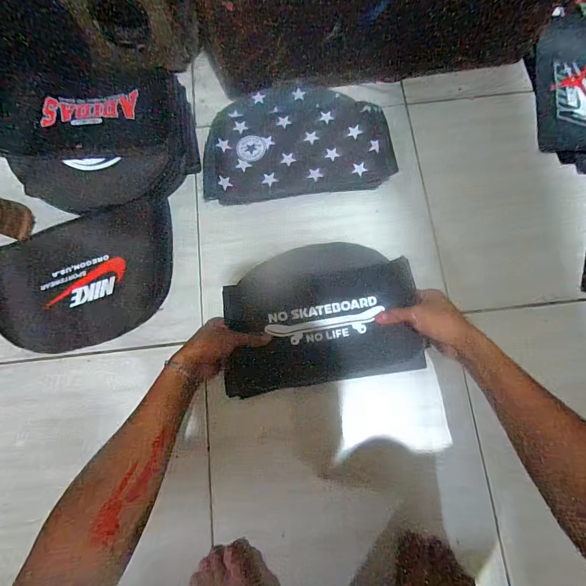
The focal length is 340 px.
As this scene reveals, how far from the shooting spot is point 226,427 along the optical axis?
52.1 centimetres

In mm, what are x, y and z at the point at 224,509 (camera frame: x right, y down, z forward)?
(-100, 318, 493)

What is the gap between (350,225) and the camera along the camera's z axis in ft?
1.90

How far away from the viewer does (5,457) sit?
0.50 metres

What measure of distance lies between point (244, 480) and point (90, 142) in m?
0.59

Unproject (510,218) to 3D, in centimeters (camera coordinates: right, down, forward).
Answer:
(35.5, -12.1, 54.9)

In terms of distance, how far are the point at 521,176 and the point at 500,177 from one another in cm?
3.3

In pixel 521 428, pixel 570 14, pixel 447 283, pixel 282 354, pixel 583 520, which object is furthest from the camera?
pixel 570 14

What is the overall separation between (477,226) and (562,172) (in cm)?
18.5

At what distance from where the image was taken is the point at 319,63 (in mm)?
622

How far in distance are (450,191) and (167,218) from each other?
1.613ft

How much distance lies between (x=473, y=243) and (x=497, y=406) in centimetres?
28.6

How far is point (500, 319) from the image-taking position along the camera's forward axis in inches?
20.66

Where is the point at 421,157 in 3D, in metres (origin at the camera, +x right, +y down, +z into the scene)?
(0.229, -0.242, 0.599)

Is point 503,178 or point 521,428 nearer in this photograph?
point 521,428

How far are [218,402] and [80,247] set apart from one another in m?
0.34

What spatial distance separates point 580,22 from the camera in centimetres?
63.1

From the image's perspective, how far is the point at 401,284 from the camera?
1.586 ft

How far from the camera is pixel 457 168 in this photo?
0.59 meters

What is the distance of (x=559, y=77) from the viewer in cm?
61.7

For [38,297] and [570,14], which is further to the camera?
[570,14]

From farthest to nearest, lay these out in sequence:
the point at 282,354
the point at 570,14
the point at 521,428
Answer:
the point at 570,14 → the point at 282,354 → the point at 521,428

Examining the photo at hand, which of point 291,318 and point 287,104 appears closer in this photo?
point 291,318
